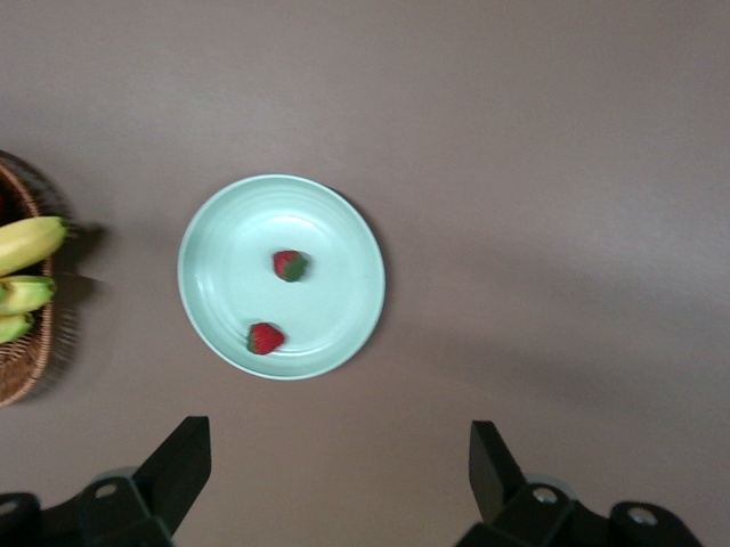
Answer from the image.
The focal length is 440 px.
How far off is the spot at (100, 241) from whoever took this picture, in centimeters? about 45 centimeters
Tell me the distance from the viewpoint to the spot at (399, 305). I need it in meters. about 0.44 meters
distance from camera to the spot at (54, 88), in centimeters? about 43 centimeters
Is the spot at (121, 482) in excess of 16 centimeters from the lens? no
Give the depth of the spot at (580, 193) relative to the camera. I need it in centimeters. about 41 centimeters
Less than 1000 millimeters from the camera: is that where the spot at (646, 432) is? yes
